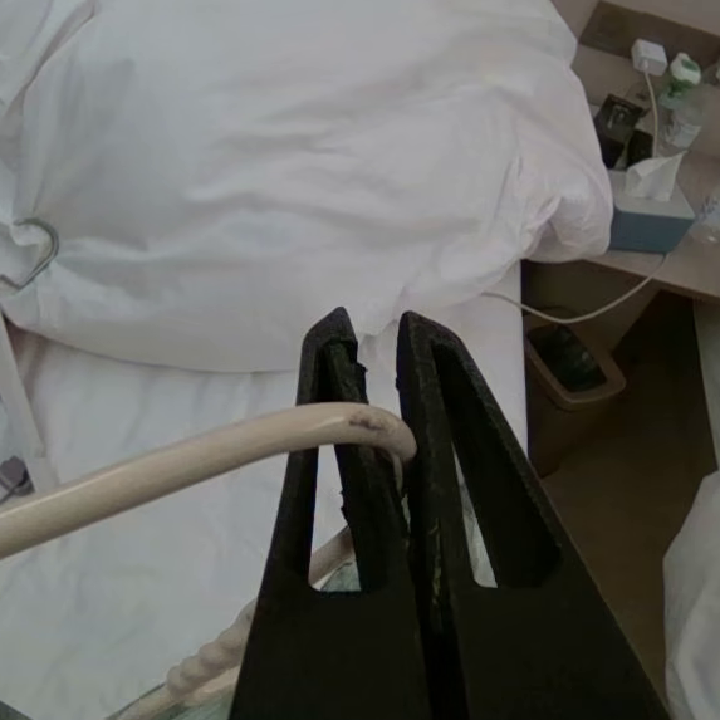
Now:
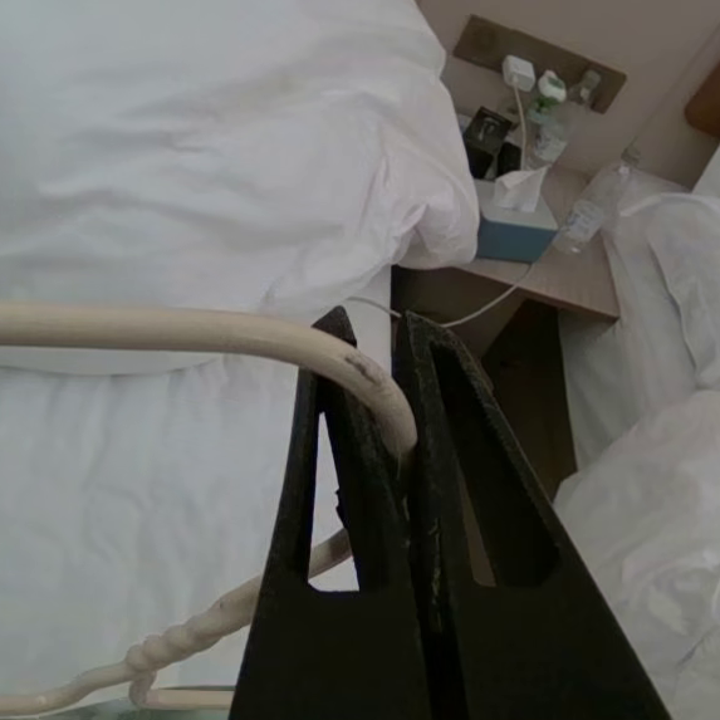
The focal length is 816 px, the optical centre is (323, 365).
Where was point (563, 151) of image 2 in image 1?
[697, 136]
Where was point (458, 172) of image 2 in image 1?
[591, 162]
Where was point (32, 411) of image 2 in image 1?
[179, 407]
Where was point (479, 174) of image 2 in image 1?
[610, 163]
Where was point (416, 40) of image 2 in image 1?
[546, 30]
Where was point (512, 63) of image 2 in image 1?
[641, 47]
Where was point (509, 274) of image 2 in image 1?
[643, 265]
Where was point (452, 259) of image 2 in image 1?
[585, 251]
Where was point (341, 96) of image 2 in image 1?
[473, 90]
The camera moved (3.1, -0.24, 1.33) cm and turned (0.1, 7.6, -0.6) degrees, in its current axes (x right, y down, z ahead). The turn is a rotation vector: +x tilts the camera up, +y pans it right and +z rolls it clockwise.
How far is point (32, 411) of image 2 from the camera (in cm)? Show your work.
Same point in image 1: (179, 407)
Lens distortion: small
Without the rotation = (179, 407) rotated by (-0.1, -7.6, 0.6) degrees = (64, 408)
Parallax in x = 64 − 32 = 32 px
Pixels from centre = 64 − 323 = -259 px
Depth = (focal length × move right − pixels from centre × move ahead) ÷ parallax = (816 × 3.1 − (-259) × 1.33) ÷ 32 = (2529.6 − (-344.47)) ÷ 32 = 2874.07 ÷ 32 = 89.8 cm
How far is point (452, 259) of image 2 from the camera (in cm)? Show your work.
Same point in image 1: (585, 251)
Lens distortion: small
Without the rotation = (585, 251) rotated by (-0.1, -7.6, 0.6) degrees = (471, 258)
Parallax in x = 471 − 452 = 19 px
Pixels from centre = 471 − 323 = 148 px
Depth = (focal length × move right − pixels from centre × move ahead) ÷ parallax = (816 × 3.1 − 148 × 1.33) ÷ 19 = (2529.6 − 196.84) ÷ 19 = 2332.76 ÷ 19 = 122.8 cm
